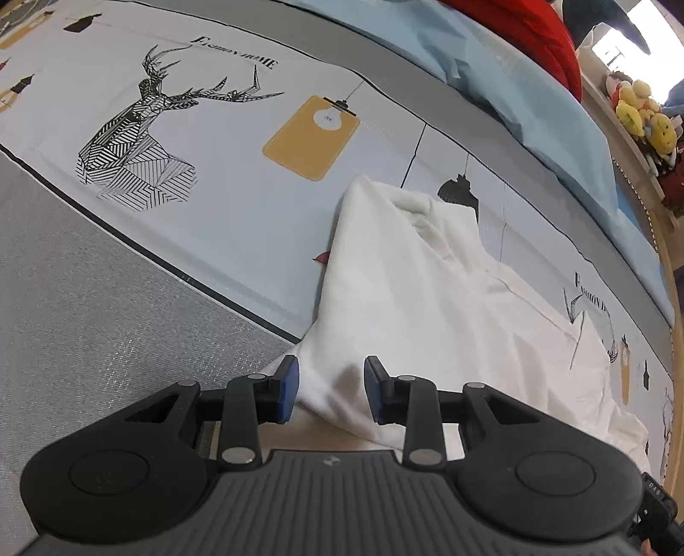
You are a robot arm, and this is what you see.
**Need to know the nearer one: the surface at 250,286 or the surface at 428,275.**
I'd say the surface at 250,286.

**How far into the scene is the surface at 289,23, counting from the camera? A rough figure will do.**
The surface at 289,23 sits about 0.35 m away.

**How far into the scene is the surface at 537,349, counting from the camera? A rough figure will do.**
Depth: 0.29 m.

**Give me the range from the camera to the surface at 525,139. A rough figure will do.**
Roughly 0.44 m.

